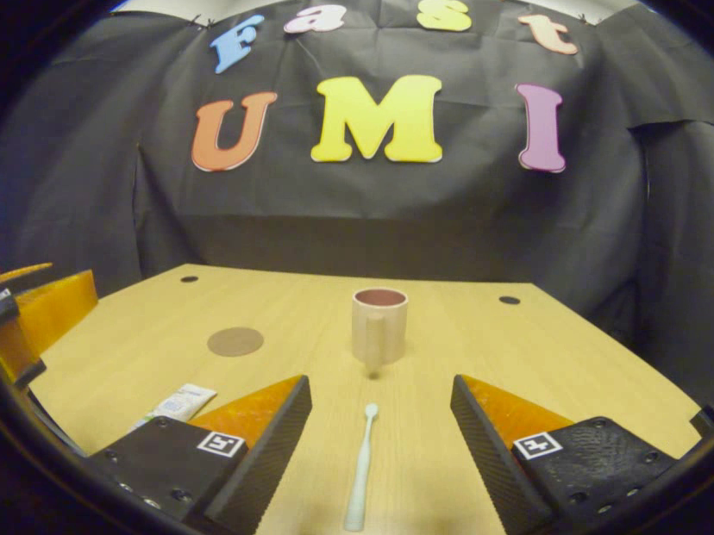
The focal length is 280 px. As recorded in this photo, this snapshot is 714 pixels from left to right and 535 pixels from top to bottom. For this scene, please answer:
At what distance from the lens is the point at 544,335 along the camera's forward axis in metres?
0.391

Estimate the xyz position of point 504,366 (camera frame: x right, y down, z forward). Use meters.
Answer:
(0.204, 0.161, 0.323)

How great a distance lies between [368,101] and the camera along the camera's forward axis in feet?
2.063

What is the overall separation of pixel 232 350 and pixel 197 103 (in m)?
0.912

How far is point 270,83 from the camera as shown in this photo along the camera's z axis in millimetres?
634

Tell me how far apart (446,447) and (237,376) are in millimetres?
265

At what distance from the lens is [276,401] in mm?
114

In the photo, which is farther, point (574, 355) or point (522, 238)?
point (522, 238)

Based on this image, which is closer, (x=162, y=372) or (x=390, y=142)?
(x=162, y=372)

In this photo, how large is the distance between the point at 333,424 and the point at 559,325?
0.456 m

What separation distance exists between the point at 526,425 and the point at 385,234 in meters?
0.641

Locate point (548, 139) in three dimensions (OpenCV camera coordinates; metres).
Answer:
(0.505, -0.392, 0.531)

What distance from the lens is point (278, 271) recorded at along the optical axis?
0.762 meters

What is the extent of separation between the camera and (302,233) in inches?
28.25

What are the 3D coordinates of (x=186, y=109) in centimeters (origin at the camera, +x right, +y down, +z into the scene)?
(-61.6, -61.0, 66.3)

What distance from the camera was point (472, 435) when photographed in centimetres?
9.4

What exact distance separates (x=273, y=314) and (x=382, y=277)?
1.107 ft

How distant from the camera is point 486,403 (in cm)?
10.3

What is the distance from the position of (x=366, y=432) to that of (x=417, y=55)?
97.9cm

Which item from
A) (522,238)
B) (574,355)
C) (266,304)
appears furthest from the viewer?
(522,238)

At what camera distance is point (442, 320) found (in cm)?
47.6

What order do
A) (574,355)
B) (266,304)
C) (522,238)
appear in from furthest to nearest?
1. (522,238)
2. (266,304)
3. (574,355)

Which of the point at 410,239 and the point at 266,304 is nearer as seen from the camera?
the point at 266,304
